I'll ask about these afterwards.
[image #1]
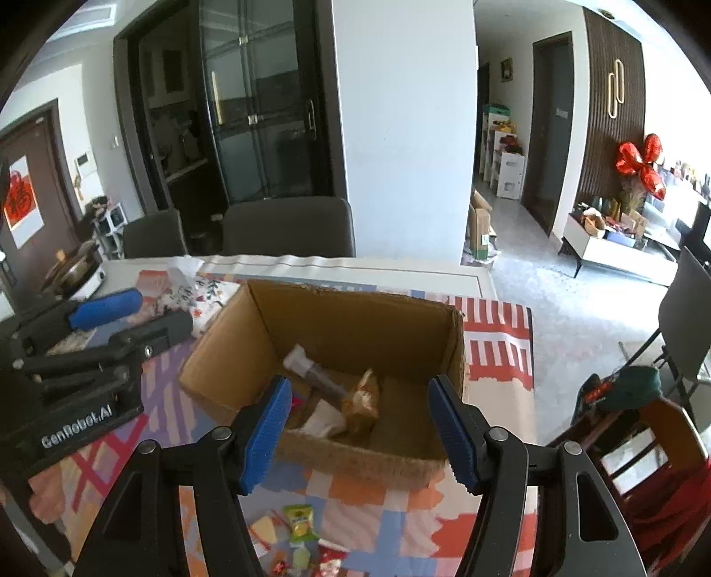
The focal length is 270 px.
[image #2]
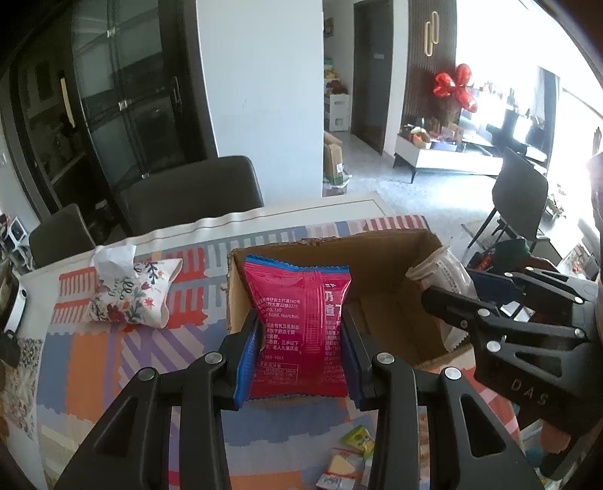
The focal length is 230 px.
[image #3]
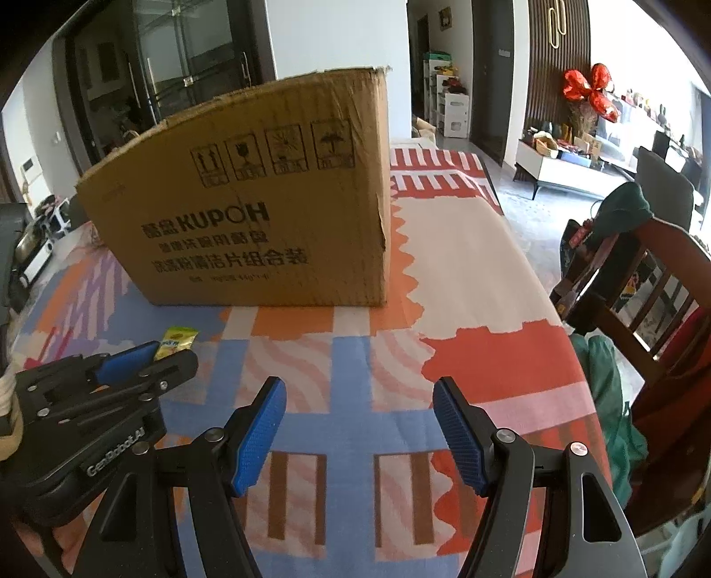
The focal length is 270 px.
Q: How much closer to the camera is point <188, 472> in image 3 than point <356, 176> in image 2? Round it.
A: 206 centimeters
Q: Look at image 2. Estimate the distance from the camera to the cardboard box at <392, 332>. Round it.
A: around 31 centimeters
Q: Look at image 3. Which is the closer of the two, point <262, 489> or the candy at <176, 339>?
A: point <262, 489>
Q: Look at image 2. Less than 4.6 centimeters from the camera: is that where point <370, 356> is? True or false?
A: false
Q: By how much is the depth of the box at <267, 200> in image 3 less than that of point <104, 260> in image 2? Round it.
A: 17 centimeters
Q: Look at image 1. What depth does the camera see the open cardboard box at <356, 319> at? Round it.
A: around 29 centimeters
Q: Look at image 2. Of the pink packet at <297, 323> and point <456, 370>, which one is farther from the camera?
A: the pink packet at <297, 323>
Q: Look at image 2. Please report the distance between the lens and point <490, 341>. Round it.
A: around 7 centimeters
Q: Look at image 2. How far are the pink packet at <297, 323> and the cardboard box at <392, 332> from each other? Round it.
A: around 27 centimeters
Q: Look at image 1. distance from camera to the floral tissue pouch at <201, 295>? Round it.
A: around 44 centimeters
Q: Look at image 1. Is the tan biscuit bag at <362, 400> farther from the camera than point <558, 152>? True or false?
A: false
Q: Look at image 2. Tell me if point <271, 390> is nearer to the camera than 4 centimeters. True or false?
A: false
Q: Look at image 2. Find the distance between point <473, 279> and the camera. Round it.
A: around 13 centimeters
